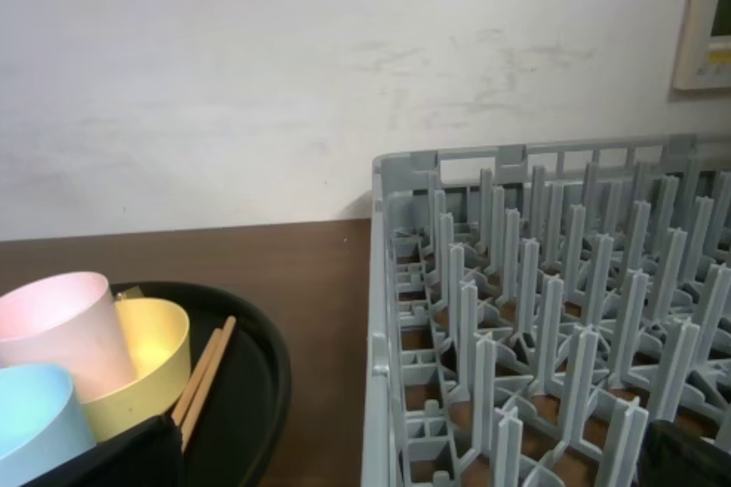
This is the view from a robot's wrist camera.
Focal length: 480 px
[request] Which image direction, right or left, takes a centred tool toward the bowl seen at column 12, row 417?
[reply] left
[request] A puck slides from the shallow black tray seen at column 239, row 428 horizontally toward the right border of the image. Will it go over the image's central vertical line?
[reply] yes
